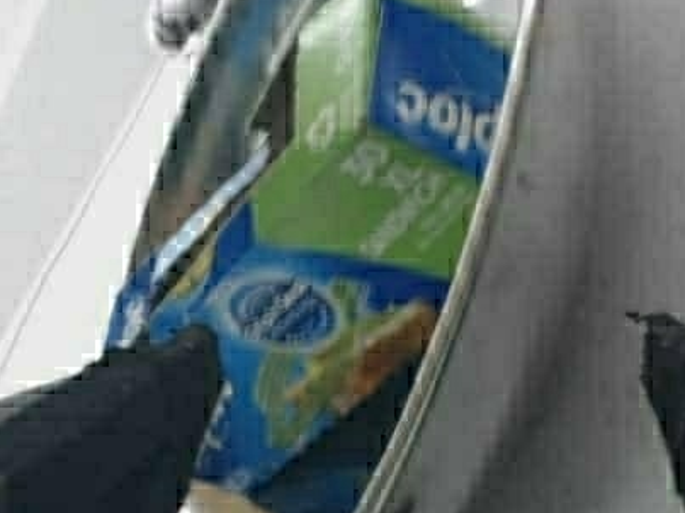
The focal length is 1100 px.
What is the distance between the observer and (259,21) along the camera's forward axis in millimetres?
421

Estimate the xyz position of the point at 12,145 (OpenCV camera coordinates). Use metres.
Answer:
(-0.257, -0.087, 0.894)

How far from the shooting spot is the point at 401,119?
25.4cm

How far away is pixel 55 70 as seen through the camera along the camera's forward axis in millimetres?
818

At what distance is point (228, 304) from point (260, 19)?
16.3 centimetres

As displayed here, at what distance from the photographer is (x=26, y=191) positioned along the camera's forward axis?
0.943 metres

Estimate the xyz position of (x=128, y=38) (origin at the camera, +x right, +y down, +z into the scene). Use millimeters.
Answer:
(-148, -152, 784)

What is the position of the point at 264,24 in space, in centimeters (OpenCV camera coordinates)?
(-2.9, -8.8, 42.3)

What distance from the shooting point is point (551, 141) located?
216mm

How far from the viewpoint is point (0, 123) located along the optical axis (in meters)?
0.870

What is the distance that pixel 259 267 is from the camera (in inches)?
11.13

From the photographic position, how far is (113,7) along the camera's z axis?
2.507 ft

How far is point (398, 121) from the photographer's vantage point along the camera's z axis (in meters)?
0.253
